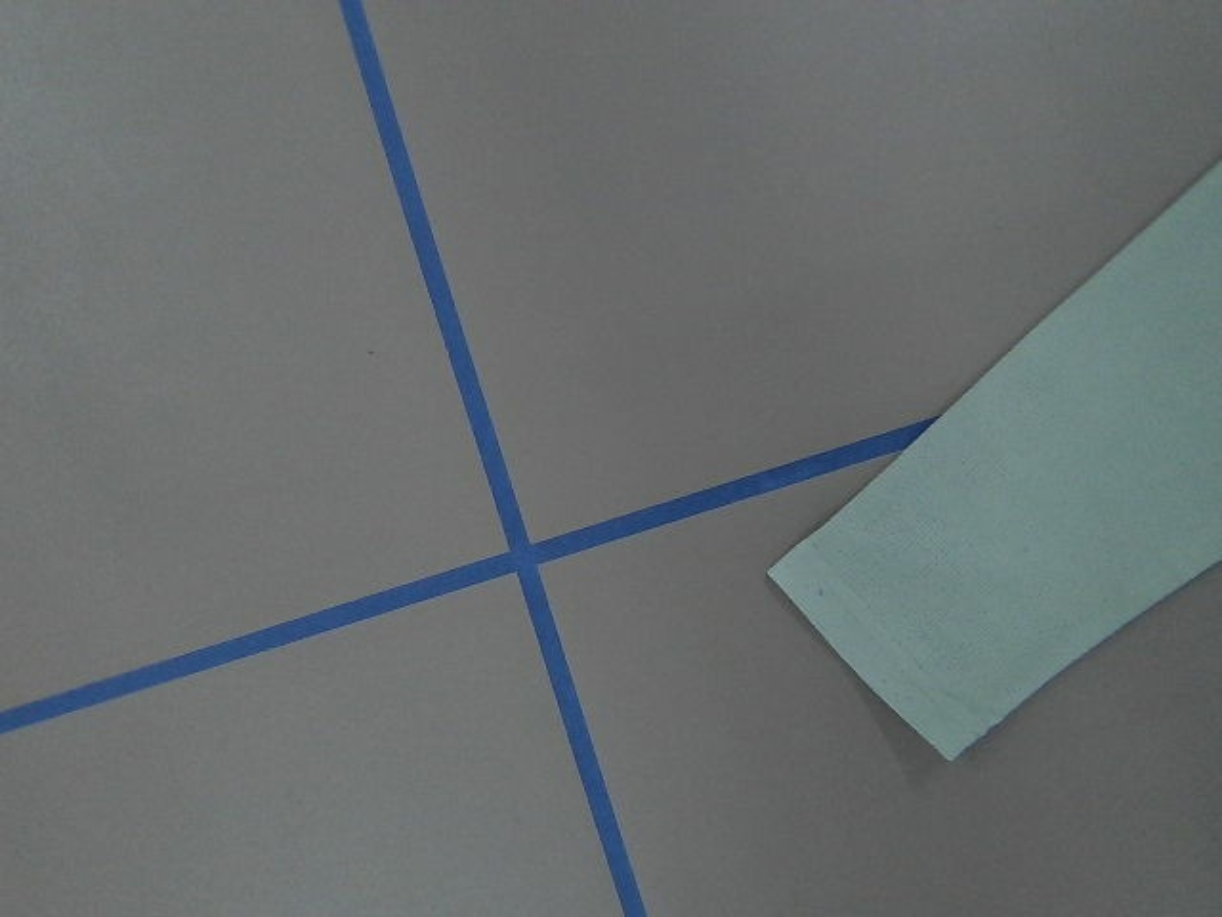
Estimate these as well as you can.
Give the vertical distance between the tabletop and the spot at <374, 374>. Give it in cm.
0.0 cm

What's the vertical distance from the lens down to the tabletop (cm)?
41.6 cm

